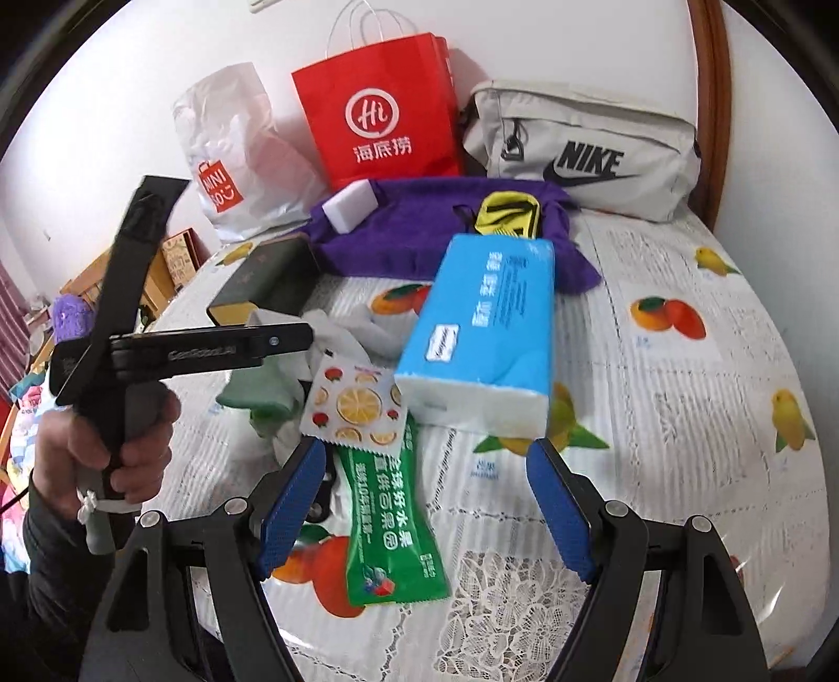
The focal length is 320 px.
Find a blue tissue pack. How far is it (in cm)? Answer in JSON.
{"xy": [483, 330], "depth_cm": 18.6}
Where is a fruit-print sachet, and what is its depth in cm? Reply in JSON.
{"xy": [356, 401], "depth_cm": 20.3}
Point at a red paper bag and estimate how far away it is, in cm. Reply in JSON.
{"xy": [378, 109], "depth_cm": 38.0}
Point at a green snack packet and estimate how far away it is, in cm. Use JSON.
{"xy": [394, 530], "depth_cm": 16.8}
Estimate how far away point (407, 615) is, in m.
0.14
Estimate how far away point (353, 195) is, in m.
0.41
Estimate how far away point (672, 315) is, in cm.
24.0
